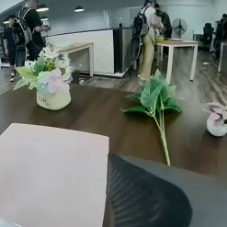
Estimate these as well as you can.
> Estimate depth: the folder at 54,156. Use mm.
It's 229 mm away.
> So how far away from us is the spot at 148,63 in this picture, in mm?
Around 2551 mm.
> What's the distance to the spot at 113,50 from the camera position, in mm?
About 2553 mm.
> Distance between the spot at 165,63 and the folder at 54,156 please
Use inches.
168.9 in or so.
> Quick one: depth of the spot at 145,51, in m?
2.442 m or so.
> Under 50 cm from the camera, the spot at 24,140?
Yep.
